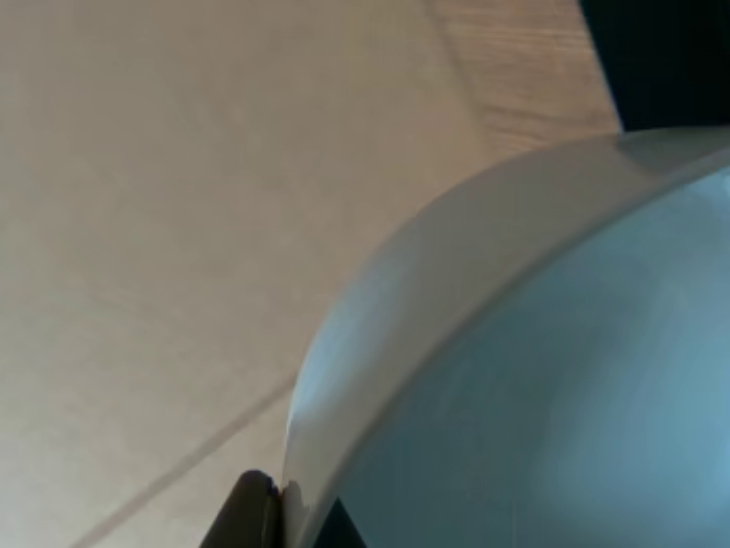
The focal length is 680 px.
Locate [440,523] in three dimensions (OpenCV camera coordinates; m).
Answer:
(0.013, 0.043, 0.121)

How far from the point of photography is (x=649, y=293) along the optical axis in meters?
0.118

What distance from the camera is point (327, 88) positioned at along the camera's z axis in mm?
325

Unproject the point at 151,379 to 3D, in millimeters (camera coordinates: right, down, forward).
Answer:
(-106, 52, 329)

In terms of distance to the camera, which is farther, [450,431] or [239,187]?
[239,187]

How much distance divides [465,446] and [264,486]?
4.3 cm

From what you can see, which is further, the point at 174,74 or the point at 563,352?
the point at 174,74

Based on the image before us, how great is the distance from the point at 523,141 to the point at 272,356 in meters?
0.168

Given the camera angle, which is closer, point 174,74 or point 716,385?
point 716,385

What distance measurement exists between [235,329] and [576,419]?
240 millimetres

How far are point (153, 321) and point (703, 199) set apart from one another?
0.262 m

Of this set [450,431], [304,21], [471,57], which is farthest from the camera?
[471,57]

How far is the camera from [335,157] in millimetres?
339

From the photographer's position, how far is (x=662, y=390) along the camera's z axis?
128 millimetres

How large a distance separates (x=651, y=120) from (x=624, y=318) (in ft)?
0.344

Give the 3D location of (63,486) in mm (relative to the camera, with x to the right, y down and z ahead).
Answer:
(-150, 106, 324)

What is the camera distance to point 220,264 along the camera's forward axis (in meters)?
0.328

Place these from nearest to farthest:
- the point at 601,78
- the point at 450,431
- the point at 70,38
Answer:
the point at 450,431 → the point at 601,78 → the point at 70,38

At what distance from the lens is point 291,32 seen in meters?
0.309

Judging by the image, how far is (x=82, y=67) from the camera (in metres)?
0.272

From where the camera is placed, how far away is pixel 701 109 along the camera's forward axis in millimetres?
208

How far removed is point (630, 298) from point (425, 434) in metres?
0.041

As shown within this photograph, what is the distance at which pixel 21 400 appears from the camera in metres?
0.301
